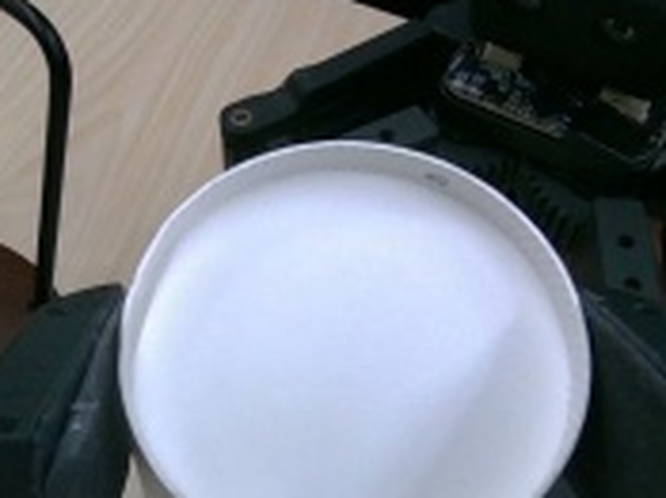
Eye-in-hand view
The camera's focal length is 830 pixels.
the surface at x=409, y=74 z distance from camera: 0.199m
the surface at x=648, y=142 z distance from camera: 0.179m
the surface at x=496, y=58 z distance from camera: 0.191m
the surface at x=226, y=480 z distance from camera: 0.081m
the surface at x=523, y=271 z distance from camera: 0.097m
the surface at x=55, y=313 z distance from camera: 0.092m
